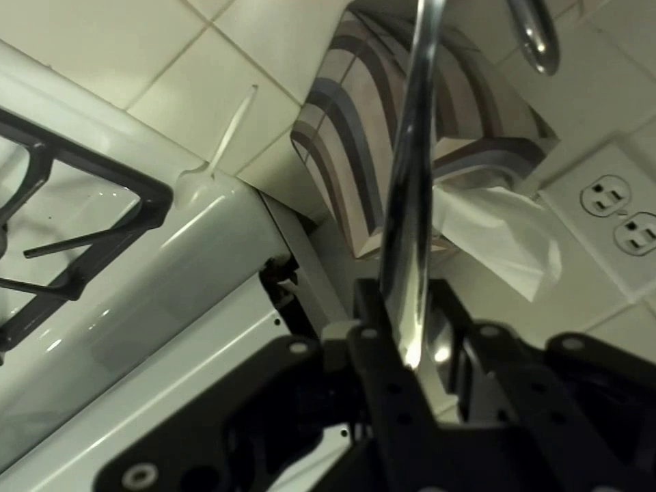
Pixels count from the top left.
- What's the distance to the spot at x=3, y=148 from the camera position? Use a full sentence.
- The z-distance from the camera to the spot at x=3, y=148 is 0.361 meters.
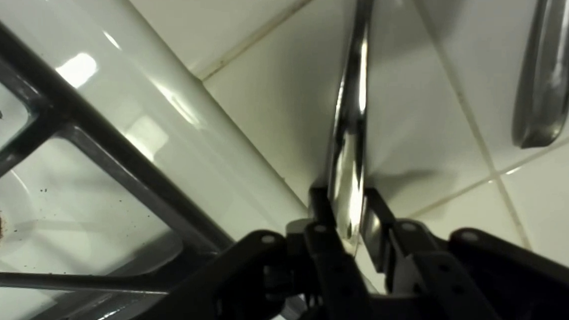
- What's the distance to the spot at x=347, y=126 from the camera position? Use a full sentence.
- The z-distance from the camera to the spot at x=347, y=126 is 0.151 meters.
